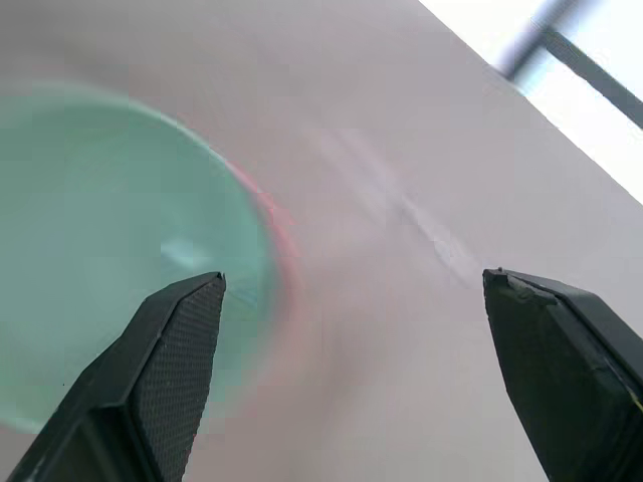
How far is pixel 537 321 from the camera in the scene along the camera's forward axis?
0.08 meters

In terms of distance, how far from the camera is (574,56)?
75.1 centimetres

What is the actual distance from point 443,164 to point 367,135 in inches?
3.52

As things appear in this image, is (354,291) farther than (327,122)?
No

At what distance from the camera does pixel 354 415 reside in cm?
23.6

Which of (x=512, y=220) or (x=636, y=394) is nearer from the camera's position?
(x=636, y=394)

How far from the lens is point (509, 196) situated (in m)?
0.43

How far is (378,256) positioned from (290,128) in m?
0.14

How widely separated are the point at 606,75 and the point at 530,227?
1.767 ft

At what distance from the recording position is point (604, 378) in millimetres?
60

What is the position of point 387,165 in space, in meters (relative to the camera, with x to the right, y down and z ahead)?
(0.069, -0.073, 0.383)

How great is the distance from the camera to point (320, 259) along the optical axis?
0.952 feet

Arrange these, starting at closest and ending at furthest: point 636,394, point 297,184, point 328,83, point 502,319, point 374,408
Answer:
point 636,394
point 502,319
point 374,408
point 297,184
point 328,83

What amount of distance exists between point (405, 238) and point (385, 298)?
67mm

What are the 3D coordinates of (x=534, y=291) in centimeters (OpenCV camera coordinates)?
(4.4, 1.0, 7.9)

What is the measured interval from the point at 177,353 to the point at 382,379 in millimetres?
208

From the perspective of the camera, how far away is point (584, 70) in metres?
0.75

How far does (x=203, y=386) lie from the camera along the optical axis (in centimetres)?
8.7

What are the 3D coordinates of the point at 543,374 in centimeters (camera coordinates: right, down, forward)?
(4.3, 2.5, 7.4)

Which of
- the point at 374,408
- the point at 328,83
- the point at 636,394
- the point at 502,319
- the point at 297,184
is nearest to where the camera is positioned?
the point at 636,394

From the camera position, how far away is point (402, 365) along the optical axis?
0.875ft

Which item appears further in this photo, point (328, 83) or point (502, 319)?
point (328, 83)

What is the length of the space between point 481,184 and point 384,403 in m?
0.27
